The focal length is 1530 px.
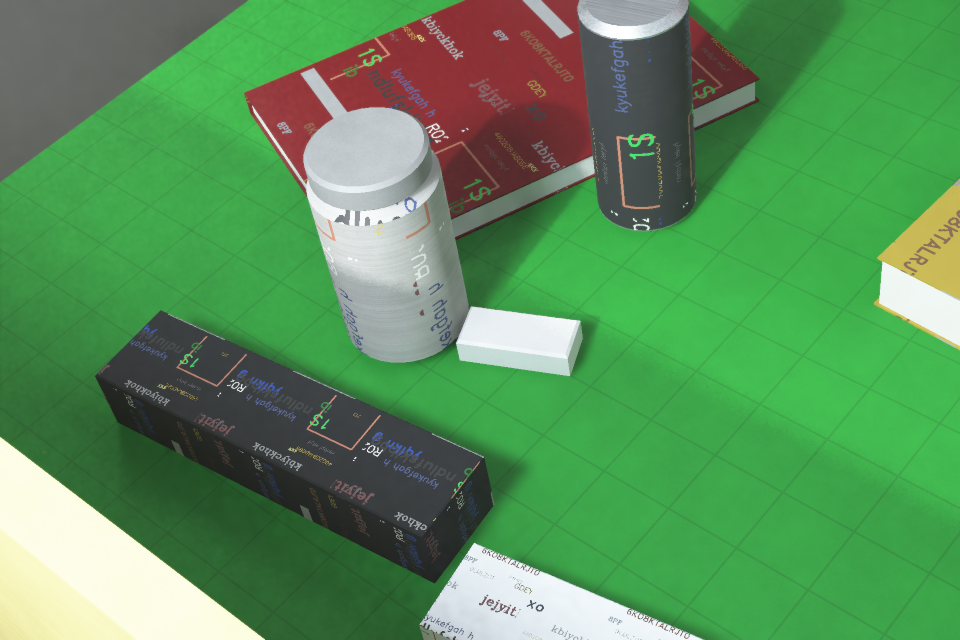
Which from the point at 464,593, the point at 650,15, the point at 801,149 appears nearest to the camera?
the point at 464,593

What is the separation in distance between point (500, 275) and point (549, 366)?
7.6 cm

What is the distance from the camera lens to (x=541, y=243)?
0.815 m

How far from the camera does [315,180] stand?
69.1 cm

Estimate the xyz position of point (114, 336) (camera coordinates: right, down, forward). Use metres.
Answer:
(-0.194, 0.009, 0.811)

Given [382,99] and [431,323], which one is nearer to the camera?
[431,323]

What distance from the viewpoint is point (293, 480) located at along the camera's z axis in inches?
27.15

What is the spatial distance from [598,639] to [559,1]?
0.455 m

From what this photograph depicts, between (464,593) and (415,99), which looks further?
(415,99)

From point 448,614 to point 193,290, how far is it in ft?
0.925

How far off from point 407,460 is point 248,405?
86 millimetres

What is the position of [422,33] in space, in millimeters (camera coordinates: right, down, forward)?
(-35, -174, 927)

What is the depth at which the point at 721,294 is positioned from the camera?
773 millimetres

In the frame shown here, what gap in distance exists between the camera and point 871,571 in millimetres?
654

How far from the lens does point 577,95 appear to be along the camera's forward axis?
34.16 inches

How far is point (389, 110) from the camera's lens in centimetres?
71.5

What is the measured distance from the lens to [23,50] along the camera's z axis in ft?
3.776
